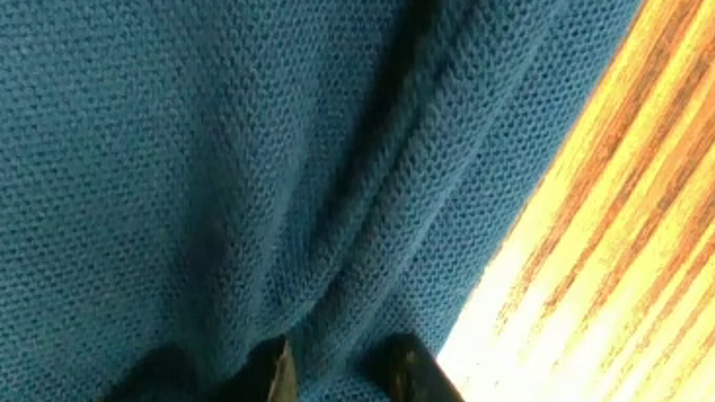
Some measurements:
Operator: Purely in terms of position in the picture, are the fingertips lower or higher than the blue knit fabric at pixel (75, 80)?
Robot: Lower
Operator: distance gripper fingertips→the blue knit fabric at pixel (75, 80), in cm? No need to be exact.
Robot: Around 6 centimetres
